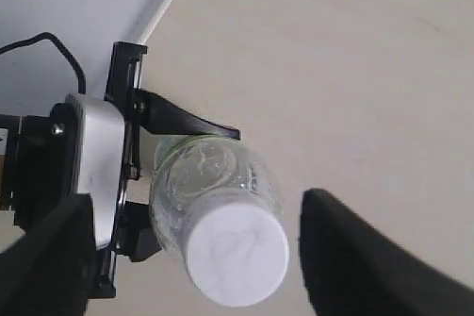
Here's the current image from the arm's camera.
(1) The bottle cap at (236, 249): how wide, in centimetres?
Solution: 3.8 centimetres.
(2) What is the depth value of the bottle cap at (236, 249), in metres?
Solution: 0.171 metres.
